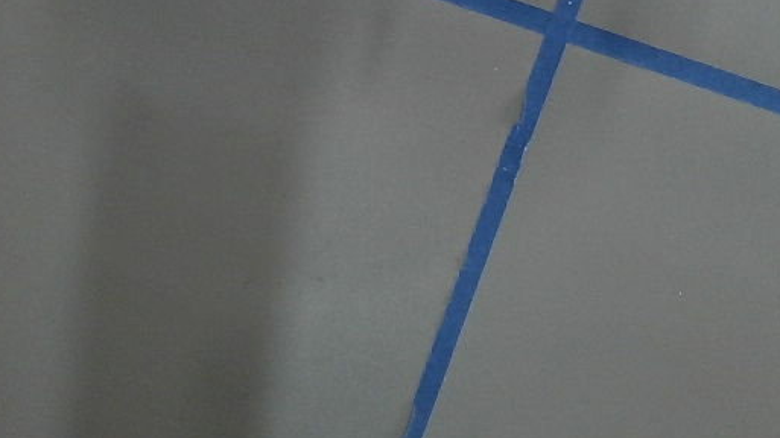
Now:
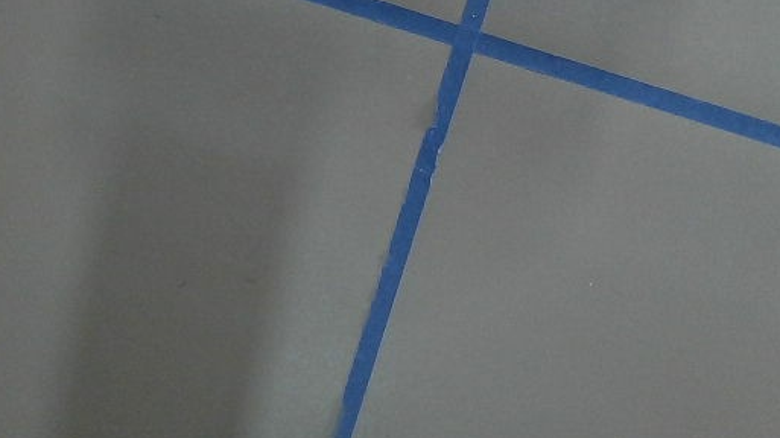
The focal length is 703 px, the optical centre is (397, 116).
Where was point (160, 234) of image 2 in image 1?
[225, 230]
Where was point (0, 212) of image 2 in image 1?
[57, 202]
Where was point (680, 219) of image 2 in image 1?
[779, 227]
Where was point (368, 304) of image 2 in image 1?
[444, 307]
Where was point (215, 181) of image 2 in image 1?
[284, 175]
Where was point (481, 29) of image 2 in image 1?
[577, 18]
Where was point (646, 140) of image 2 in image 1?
[750, 142]
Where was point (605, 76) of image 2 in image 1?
[710, 72]
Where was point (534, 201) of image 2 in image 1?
[624, 204]
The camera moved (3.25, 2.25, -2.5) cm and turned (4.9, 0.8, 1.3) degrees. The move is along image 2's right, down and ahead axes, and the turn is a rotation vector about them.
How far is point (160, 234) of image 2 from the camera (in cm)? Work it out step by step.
Match in image 1: (225, 230)
Lens distortion: small
With the camera's turn undone = (225, 230) rotated by (-4.9, -0.8, -1.3) degrees = (215, 297)
Parallax in y = 297 - 234 = 63 px
Pixels from centre = 297 - 116 = 181 px
Depth = (focal length · move down - pixels from centre · move ahead) / parallax = (703 · 2.25 - 181 · (-2.5)) / 63 = (1581.75 - (-452.5)) / 63 = 2034.25 / 63 = 32.3 cm
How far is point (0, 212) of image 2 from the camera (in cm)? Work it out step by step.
Match in image 1: (57, 202)
Lens distortion: small
With the camera's turn undone = (57, 202) rotated by (-4.9, -0.8, -1.3) degrees = (42, 273)
Parallax in y = 273 - 212 = 61 px
Pixels from centre = 273 - 116 = 157 px
Depth = (focal length · move down - pixels from centre · move ahead) / parallax = (703 · 2.25 - 157 · (-2.5)) / 61 = (1581.75 - (-392.5)) / 61 = 1974.25 / 61 = 32.4 cm
